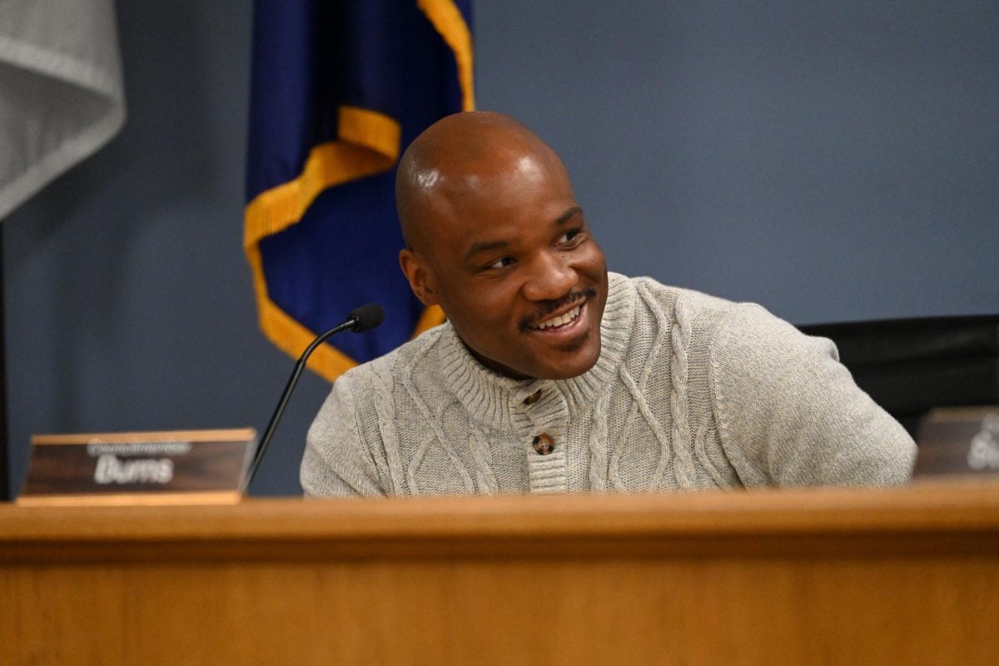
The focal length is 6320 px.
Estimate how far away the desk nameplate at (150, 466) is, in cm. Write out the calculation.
Endpoints: (25, 474), (250, 465)
Real size ≈ 17.9 cm
Size in pixels = √((250 - 25)² + (474 - 465)²) = 225 px
Distance = focal length × real size / size in pixels = 6320 × 17.9 / 225 = 502.8 cm
